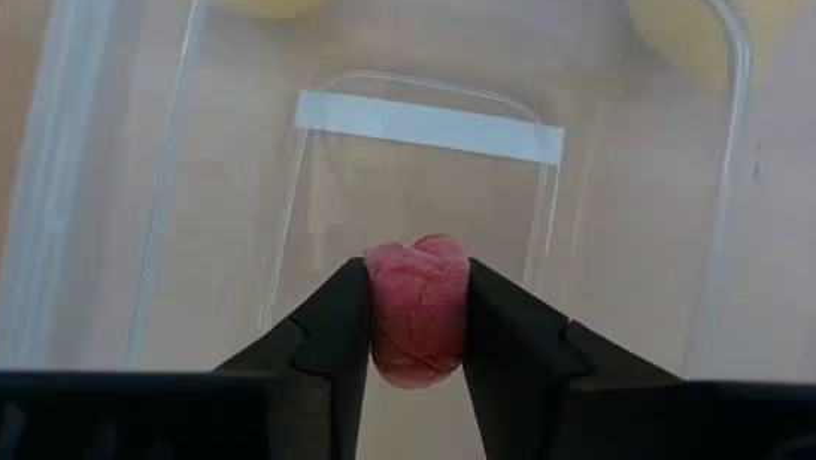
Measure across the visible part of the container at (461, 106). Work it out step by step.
Real size ≈ 22.0 cm
Edge pixels: (26, 143), (739, 150)
Apparent size = √((739 - 26)² + (150 - 143)²) = 713 px
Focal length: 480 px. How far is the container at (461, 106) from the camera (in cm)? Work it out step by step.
Distance from the camera = focal length · real size / apparent size = 480 · 22.0 / 713 = 14.8 cm
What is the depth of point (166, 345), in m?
0.147
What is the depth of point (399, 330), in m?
0.090
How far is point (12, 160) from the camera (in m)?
0.147
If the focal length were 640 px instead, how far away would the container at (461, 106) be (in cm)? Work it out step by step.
Distance from the camera = focal length · real size / apparent size = 640 · 22.0 / 713 = 19.7 cm
